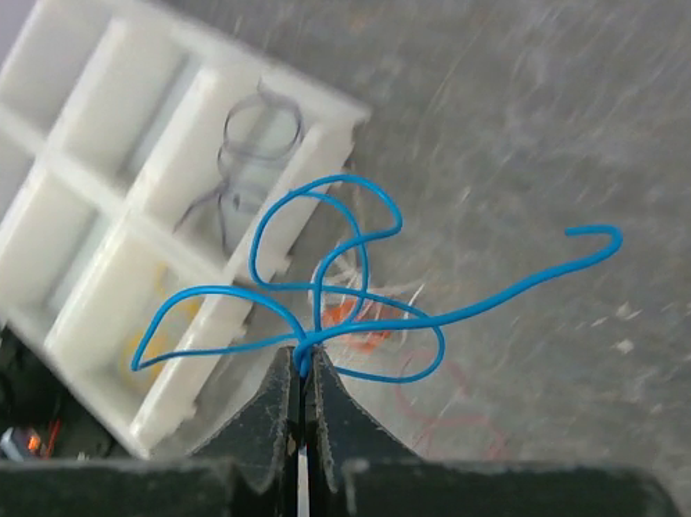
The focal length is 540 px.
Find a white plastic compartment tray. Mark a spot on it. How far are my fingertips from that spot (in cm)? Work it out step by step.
Where the fingertips would meet: at (301, 361), depth: about 14.9 cm
White plastic compartment tray: at (92, 147), depth: about 52.9 cm
Forward = object depth - fingertip depth = 52.9 - 14.9 = 38.0 cm
Right of the fingertips: about -21.1 cm
Down from the fingertips: about -16.3 cm
Distance = sqrt(forward^2 + right^2 + down^2) = sqrt(38.0^2 + (-21.1)^2 + (-16.3)^2) = 46.4 cm
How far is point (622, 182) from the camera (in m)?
0.391
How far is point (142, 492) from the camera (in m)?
0.033
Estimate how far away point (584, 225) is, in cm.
39.7
